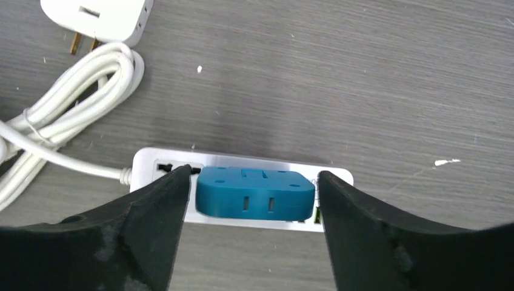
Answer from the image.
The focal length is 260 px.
### Is the white power strip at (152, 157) most distant from the right or left edge of the photo?
Right

### Does hugging the left side of the frame give more or less clearance from the white power strip than hugging the right side?
Less

### Would a camera move just long enough to touch the white power strip be too short to touch the blue folding plug?
No

### Sorting items by how far they are from the camera, farthest first, does the white power strip come after the blue folding plug?
No

